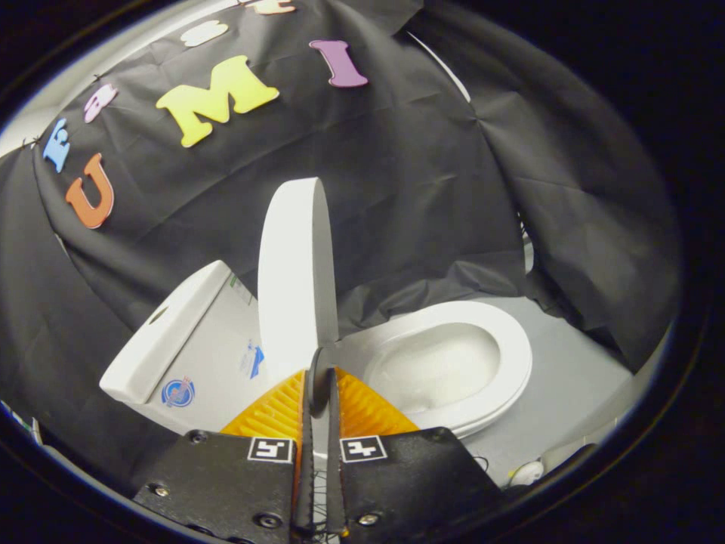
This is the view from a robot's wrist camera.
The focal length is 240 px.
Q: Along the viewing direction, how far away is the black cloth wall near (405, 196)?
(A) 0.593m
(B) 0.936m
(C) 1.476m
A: B
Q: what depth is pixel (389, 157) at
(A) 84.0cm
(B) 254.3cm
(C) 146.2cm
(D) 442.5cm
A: A
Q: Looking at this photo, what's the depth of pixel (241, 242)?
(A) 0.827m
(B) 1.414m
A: A
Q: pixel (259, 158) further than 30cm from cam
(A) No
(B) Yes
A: B
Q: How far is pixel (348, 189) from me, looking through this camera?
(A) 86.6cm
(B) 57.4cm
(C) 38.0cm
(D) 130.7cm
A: A
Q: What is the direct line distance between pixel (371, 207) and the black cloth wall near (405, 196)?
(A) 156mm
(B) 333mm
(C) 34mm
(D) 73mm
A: A
